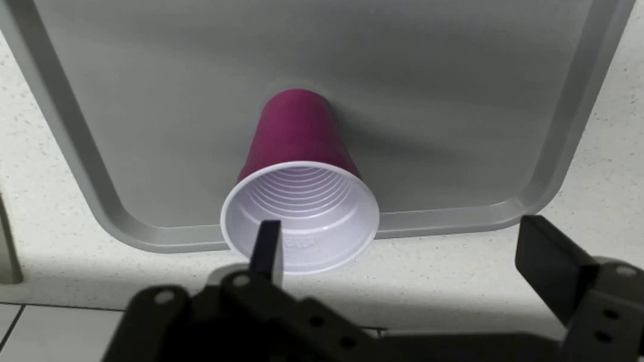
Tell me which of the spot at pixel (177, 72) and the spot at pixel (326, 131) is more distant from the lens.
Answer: the spot at pixel (177, 72)
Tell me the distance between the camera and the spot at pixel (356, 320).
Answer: ~53.2 centimeters
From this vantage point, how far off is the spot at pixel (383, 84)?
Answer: ~33.5 centimeters
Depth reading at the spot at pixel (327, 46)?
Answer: ~31.3 centimeters
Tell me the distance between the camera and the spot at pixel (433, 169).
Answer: ~39.1 centimeters
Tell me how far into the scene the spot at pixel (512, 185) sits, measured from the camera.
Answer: ~40.9 centimeters
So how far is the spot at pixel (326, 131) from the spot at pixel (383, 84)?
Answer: ~8.7 centimeters
